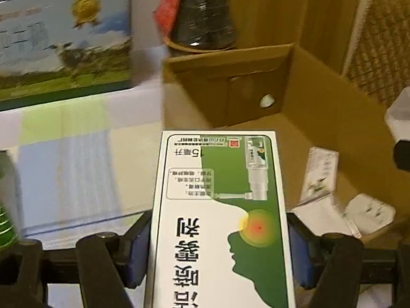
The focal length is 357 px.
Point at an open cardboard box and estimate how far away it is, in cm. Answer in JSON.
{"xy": [323, 112], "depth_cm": 50.4}
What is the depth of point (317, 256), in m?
0.101
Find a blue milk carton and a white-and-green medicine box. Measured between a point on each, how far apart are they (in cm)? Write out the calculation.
Blue milk carton: at (52, 40), depth ~ 52.0 cm
White-and-green medicine box: at (221, 226), depth ~ 13.2 cm
Offset in the image plane ~ 33.2 cm
Depth offset = 52.0 - 13.2 = 38.8 cm
Distance = sqrt(offset in the image plane**2 + depth offset**2) = sqrt(33.2**2 + 38.8**2) = 51.1 cm
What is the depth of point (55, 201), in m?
0.411
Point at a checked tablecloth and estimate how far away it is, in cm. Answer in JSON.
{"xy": [66, 155], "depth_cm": 48.2}
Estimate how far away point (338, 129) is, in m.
0.480
